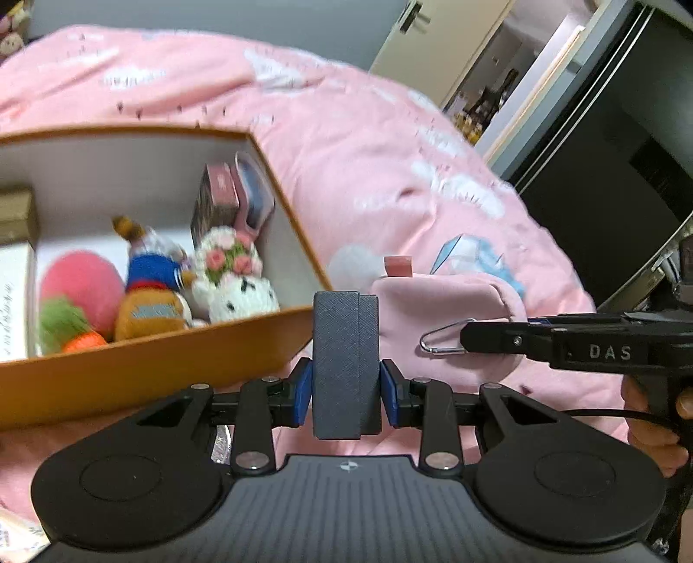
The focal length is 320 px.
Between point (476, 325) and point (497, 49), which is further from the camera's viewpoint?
point (497, 49)

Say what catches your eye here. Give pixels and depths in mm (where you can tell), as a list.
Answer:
- gold carton (15, 216)
- dark grey textured case (345, 364): 148 mm
- pink fuzzy ball (82, 285): 176 mm
- silver carabiner clip (441, 341): 197 mm
- blue cap (151, 272): 225 mm
- orange box (143, 364): 158 mm

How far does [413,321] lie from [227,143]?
0.835ft

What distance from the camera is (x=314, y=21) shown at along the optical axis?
1.47 metres

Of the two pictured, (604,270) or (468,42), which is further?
(468,42)

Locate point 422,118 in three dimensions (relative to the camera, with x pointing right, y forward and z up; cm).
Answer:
(27.5, 103.7, 62.6)

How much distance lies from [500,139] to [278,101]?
2.86 meters

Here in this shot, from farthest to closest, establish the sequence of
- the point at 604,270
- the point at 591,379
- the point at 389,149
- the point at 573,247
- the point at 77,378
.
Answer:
1. the point at 573,247
2. the point at 604,270
3. the point at 389,149
4. the point at 591,379
5. the point at 77,378

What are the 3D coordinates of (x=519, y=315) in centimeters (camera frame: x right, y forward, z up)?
(10.7, 18.0, -1.5)

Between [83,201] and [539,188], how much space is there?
7.013 feet

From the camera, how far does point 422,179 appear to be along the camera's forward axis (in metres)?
0.44

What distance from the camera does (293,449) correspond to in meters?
0.22

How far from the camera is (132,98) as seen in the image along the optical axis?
0.38 m

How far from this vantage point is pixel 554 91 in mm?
1434

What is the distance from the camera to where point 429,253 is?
0.31m

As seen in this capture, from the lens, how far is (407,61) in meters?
1.78

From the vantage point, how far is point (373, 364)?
148mm

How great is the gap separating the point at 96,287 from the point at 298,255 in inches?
6.40
